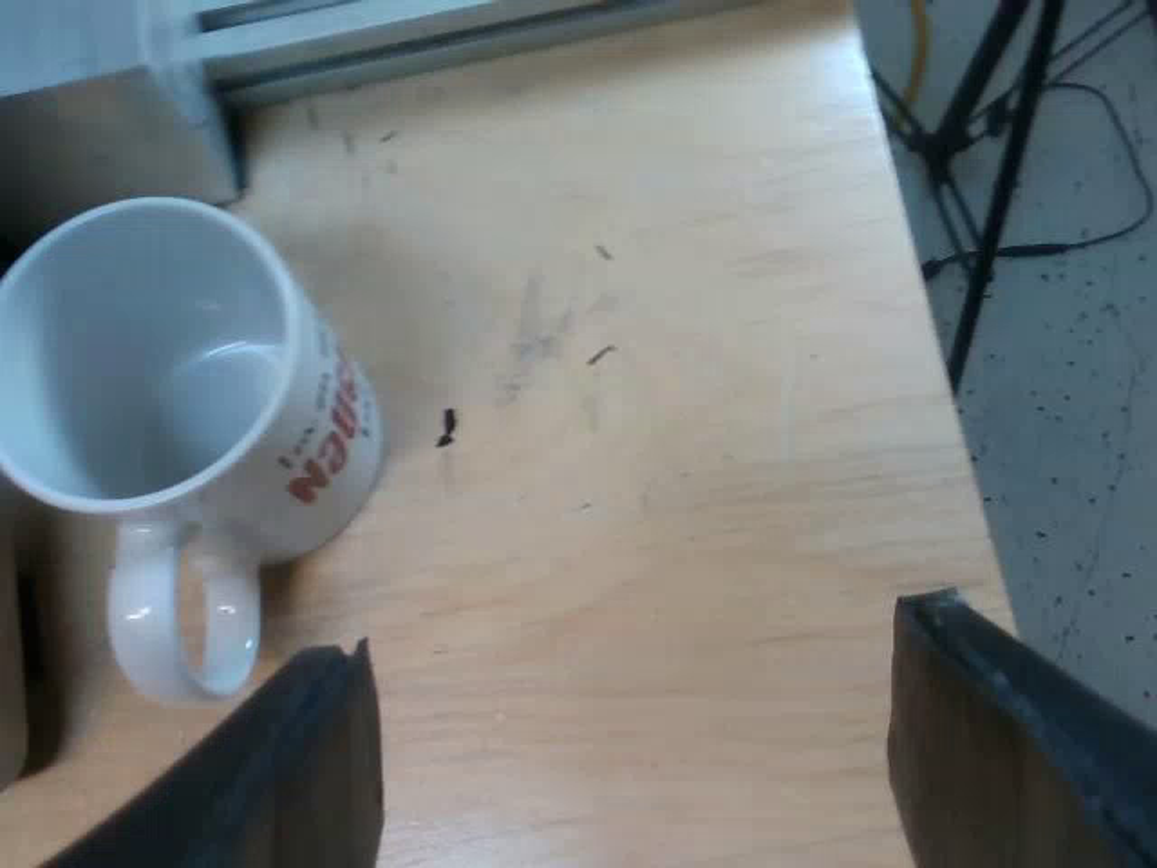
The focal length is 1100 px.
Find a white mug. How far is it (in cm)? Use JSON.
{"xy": [172, 389], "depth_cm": 35.2}
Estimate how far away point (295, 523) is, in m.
0.319
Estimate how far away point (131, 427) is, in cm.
33.6
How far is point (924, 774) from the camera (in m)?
0.106
